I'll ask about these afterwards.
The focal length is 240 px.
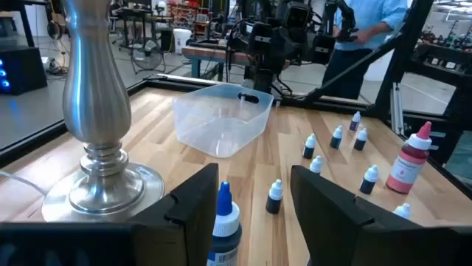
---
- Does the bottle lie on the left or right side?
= right
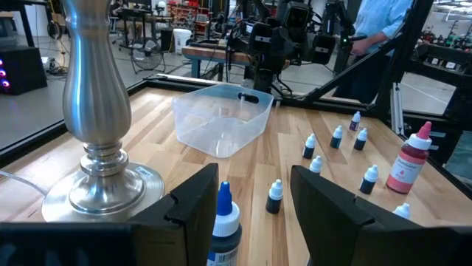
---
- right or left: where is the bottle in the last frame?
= right
